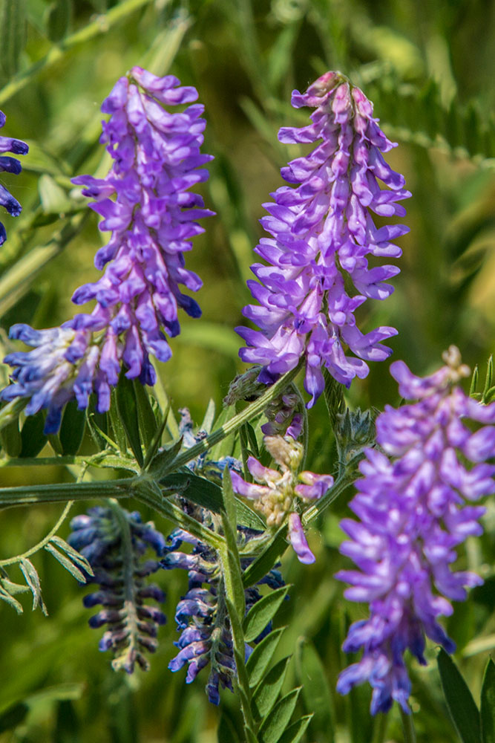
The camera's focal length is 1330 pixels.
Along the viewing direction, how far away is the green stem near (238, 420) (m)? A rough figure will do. I'd estimate 0.20 m.
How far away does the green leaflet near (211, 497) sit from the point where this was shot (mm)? Around 207 mm.
